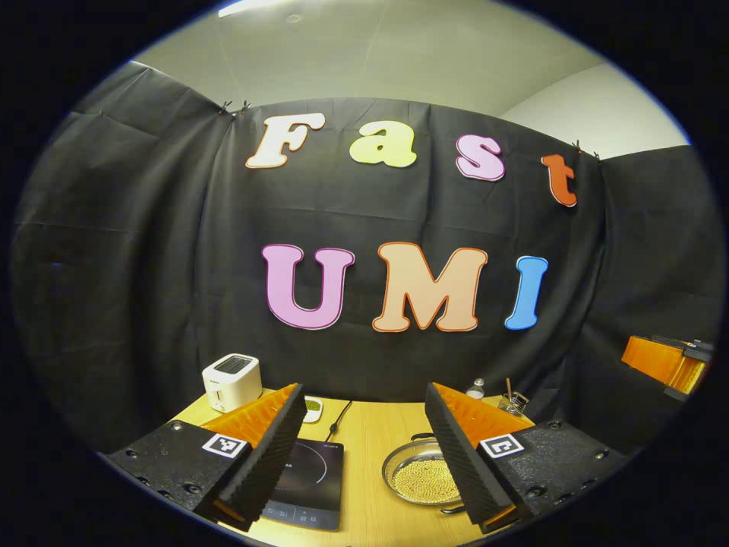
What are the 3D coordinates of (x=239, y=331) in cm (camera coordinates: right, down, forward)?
(-42.9, 22.4, 73.1)

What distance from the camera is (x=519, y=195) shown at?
27.14 inches

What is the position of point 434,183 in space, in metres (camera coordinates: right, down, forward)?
(0.219, -0.322, 0.690)

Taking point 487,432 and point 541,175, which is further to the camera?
point 541,175

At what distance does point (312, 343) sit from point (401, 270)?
378mm

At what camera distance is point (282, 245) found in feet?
2.356

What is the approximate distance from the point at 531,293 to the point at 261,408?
2.790 feet

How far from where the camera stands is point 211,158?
2.428 ft

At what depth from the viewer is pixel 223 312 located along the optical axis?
0.731 metres

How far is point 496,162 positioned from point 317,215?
66.3 cm

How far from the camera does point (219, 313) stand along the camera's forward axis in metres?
0.731

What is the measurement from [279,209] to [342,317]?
1.422ft

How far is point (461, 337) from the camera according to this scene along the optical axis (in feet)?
2.312

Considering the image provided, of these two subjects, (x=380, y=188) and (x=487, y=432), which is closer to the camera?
(x=487, y=432)

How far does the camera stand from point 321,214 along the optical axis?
0.707 m

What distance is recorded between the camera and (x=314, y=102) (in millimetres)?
700

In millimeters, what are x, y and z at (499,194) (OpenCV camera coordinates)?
(456, -308, 691)

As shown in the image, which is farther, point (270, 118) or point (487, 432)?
point (270, 118)

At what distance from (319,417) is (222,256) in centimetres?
67.6

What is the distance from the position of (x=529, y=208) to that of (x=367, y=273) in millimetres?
636

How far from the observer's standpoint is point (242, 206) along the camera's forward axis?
732 mm
